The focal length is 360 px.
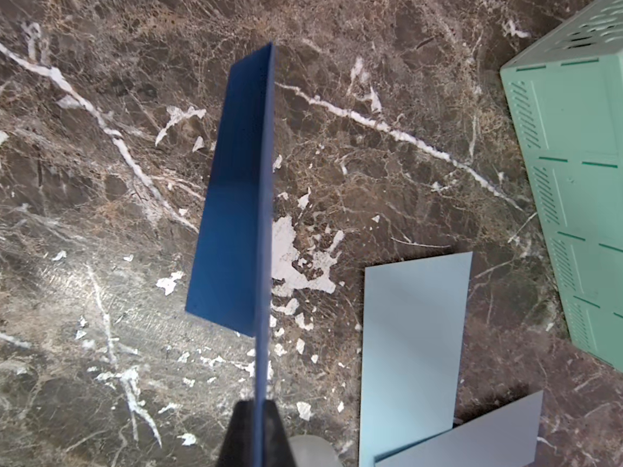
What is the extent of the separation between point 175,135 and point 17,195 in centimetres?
11.3

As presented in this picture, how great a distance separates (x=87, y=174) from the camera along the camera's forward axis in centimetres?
23.1

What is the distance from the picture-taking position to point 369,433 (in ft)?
1.309

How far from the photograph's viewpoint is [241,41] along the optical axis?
0.247 metres

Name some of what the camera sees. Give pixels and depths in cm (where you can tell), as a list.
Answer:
- grey-blue sheet (457, 464): 45.9 cm
- light blue sheet (413, 350): 38.2 cm
- dark blue envelope (233, 216)

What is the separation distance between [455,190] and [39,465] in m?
0.420

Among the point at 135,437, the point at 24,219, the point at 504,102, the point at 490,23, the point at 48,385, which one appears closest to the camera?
the point at 24,219

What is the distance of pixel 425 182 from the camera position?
13.39 inches

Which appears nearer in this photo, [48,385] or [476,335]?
[48,385]

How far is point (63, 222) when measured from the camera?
0.232m

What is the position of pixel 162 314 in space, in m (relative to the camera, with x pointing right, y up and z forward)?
(-0.121, -0.060, 0.279)

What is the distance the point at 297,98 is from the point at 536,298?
0.341m

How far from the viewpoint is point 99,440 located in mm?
288

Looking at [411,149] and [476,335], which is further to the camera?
[476,335]

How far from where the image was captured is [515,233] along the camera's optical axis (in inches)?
15.73

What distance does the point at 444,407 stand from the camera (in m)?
0.426

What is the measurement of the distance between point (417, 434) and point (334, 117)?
0.331 meters

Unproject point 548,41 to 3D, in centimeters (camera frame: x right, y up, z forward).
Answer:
(19.5, 15.3, 33.2)
